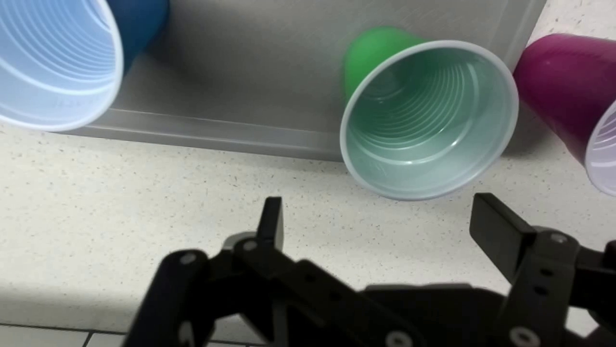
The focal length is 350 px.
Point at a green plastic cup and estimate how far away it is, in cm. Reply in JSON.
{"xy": [430, 116], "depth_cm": 24.7}
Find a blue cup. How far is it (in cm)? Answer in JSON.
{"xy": [73, 41], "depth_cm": 22.2}
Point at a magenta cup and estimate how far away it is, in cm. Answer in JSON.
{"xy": [565, 70], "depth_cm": 23.6}
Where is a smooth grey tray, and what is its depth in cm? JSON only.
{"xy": [232, 88], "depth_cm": 28.8}
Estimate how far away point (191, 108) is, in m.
0.30
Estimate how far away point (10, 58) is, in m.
0.19
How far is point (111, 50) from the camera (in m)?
0.24
